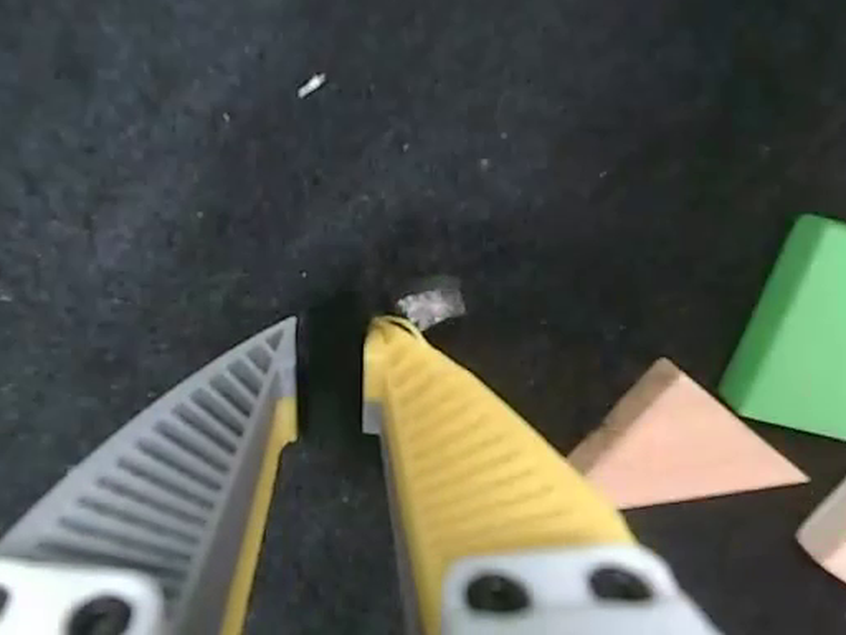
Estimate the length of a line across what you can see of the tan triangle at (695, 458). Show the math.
True size ≈ 2.1 cm
Edges: (657, 504), (733, 414)
Size in the image = √((733 − 657)² + (504 − 414)²) = 118 px
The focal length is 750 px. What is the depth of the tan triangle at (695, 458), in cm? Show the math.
Depth = focal length × true size / size in the image = 750 × 2.1 / 118 = 13.3 cm
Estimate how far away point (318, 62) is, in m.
0.116
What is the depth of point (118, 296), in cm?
12.5
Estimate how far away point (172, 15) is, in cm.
11.3
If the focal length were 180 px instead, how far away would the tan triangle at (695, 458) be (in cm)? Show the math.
Depth = focal length × true size / size in the image = 180 × 2.1 / 118 = 3.2 cm
